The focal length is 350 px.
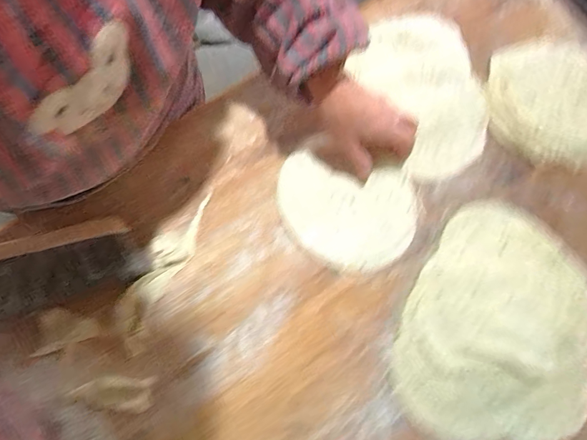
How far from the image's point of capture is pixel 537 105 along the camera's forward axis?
0.495 meters

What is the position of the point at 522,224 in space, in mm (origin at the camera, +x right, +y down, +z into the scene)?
(278, 7, 473)

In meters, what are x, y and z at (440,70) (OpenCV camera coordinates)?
(0.189, -0.197, 0.491)

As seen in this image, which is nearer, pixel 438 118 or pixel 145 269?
pixel 145 269

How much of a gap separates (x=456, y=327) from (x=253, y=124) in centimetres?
33.6

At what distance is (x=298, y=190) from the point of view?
0.441m

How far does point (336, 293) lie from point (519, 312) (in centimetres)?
19.8

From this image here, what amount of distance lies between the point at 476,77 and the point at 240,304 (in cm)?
42.9

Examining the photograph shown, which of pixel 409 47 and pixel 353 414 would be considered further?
pixel 409 47

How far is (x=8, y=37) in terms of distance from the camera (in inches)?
5.21

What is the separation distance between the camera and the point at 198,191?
42.6 centimetres

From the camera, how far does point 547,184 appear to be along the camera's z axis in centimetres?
49.3

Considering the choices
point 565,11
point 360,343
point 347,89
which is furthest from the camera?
point 565,11

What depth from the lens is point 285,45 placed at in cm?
34.2

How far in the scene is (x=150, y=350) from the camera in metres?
0.384

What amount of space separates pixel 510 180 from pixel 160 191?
0.444 metres

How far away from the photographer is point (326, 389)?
40.6 centimetres

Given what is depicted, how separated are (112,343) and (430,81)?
1.665 feet

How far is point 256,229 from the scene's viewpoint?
428mm

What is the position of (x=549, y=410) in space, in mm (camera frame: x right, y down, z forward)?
(277, 210, 425)

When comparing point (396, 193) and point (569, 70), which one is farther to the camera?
point (569, 70)

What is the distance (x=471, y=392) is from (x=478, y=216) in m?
0.204

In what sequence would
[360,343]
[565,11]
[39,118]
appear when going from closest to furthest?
[39,118]
[360,343]
[565,11]
